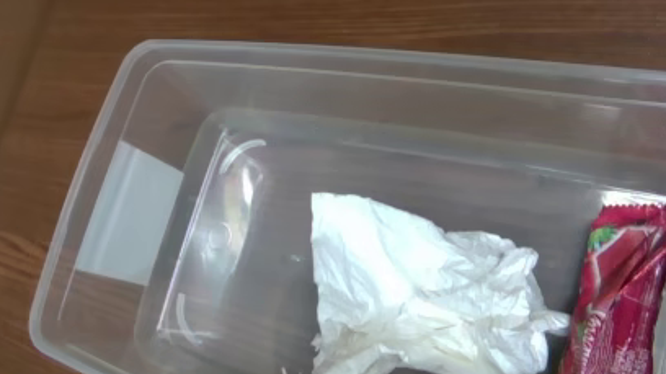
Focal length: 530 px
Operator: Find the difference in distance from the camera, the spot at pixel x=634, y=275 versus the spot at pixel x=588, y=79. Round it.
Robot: Depth difference is 0.04m.
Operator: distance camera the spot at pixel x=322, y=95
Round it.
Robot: 0.31m, roughly.
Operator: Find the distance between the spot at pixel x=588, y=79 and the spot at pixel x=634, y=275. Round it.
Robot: roughly 0.10m
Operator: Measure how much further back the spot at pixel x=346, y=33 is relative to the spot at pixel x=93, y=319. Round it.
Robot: Roughly 0.09m.
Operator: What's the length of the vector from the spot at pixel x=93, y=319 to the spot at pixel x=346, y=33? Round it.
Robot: The distance is about 0.26m.
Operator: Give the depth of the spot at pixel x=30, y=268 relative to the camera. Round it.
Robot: I'd say 0.43m.
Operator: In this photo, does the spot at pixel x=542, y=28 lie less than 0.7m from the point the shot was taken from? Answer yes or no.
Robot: Yes
